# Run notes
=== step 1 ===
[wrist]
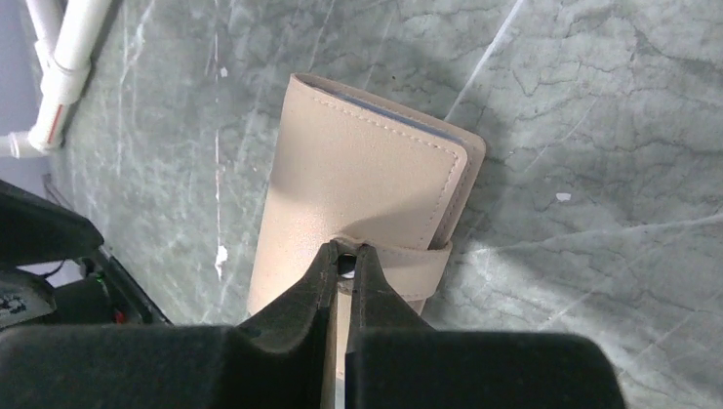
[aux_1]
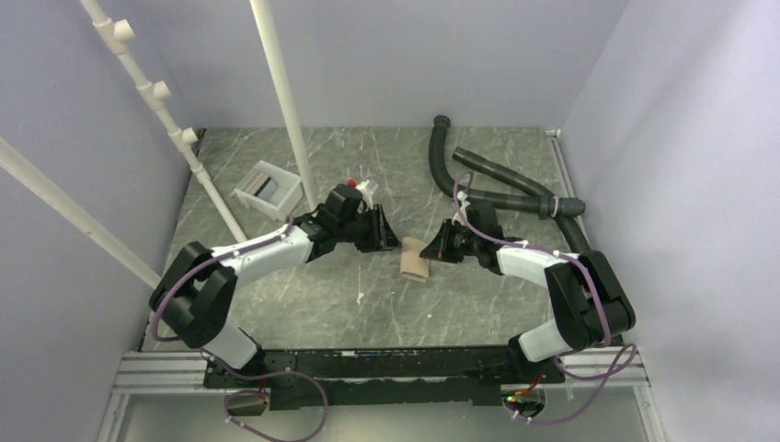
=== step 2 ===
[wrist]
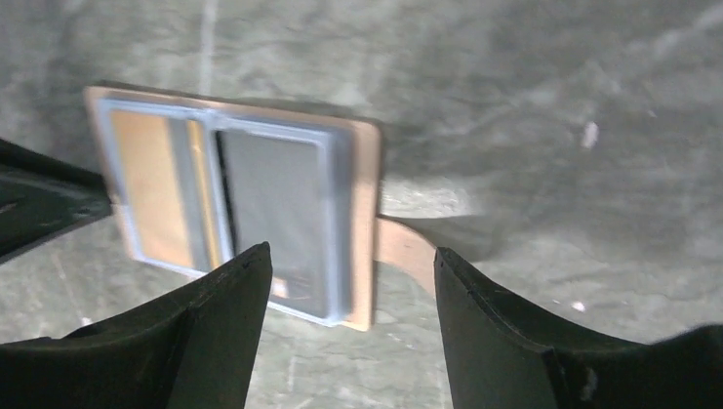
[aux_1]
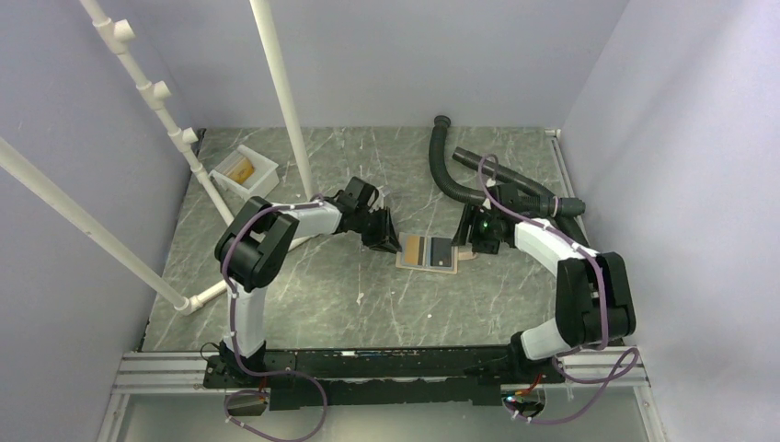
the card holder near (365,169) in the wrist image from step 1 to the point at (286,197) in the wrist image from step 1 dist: 37 mm
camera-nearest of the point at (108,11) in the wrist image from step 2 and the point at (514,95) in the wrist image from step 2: The point at (514,95) in the wrist image from step 2
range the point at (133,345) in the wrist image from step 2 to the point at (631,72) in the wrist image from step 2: 145 mm
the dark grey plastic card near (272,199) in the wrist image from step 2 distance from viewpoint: 196 mm
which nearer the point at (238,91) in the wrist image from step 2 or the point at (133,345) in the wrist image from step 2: The point at (133,345) in the wrist image from step 2
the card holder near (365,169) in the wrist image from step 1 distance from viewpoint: 146 mm
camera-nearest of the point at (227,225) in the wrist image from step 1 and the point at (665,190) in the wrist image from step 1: The point at (665,190) in the wrist image from step 1
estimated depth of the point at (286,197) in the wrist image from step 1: 166 mm
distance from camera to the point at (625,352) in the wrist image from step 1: 130 mm
